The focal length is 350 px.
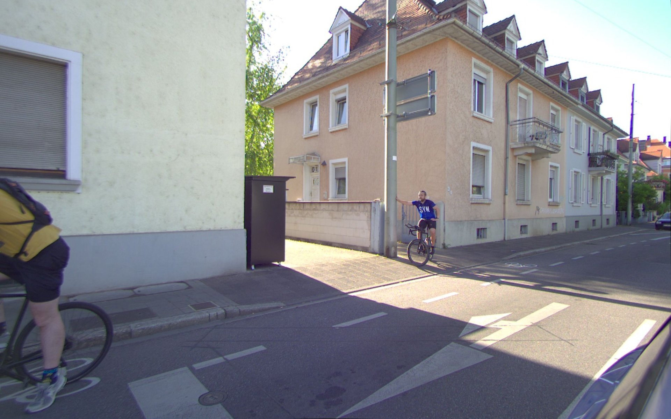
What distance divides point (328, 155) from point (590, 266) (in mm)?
11205

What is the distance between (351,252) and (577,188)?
19796mm

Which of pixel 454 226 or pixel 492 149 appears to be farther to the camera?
pixel 492 149

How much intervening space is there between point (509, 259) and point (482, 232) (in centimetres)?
413

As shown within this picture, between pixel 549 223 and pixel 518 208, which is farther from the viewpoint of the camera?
pixel 549 223

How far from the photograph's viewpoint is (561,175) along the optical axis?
19.6 metres

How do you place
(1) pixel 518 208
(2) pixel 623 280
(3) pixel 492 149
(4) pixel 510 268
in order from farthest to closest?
(1) pixel 518 208 > (3) pixel 492 149 > (4) pixel 510 268 > (2) pixel 623 280

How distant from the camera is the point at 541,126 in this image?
14990mm

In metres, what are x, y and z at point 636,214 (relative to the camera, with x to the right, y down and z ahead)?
(29.13, 0.86, 33.12)

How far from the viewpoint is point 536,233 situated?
1717cm

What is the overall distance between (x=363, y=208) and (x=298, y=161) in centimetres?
900

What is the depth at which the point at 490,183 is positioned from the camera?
1430 centimetres

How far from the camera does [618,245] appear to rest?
13.9 metres

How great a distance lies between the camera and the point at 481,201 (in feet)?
44.7

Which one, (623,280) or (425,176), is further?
(425,176)

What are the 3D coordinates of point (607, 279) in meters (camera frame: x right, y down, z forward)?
(5.90, 1.52, 7.40)

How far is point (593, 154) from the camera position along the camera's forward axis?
23453 mm

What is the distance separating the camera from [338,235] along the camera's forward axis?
1126 cm

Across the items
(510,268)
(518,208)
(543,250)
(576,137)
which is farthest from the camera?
(576,137)

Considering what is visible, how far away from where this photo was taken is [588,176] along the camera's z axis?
22729 millimetres

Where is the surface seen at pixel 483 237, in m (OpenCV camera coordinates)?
(6.02, 1.21, 13.71)

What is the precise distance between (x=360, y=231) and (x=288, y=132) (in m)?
11.0

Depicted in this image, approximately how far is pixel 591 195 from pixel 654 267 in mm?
17347
